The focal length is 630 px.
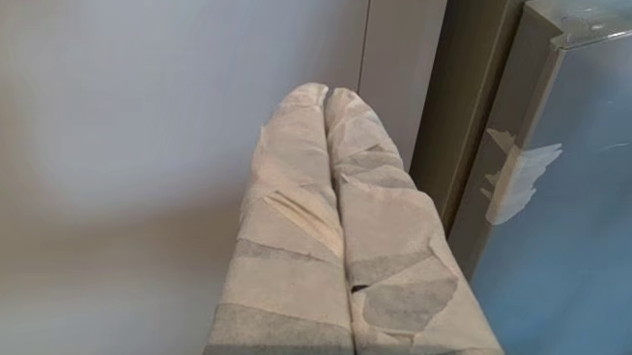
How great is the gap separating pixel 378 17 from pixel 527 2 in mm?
105

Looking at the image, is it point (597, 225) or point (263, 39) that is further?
point (597, 225)

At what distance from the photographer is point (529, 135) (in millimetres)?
474

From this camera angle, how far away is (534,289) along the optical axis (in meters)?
0.71

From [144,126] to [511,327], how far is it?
0.54 metres

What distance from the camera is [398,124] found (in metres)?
0.54

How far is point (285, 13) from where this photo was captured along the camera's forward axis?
1.310ft

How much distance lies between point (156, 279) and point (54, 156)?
0.18 meters

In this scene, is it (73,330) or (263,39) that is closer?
(263,39)

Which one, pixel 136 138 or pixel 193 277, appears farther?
pixel 193 277

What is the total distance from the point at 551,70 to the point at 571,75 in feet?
0.06

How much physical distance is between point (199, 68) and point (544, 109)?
0.798 feet

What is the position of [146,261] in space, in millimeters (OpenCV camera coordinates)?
(-143, 70, 523)

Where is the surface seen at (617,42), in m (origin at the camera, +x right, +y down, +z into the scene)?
(0.202, -0.091, 0.433)

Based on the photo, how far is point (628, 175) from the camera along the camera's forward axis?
1.939 feet

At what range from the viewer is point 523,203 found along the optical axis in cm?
54.6

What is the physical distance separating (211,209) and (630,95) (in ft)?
1.10

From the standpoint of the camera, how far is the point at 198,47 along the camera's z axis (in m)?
0.39

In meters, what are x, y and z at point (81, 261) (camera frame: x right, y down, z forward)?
(-0.186, 0.067, 0.490)

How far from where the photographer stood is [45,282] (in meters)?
0.49

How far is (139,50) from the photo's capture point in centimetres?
37.2
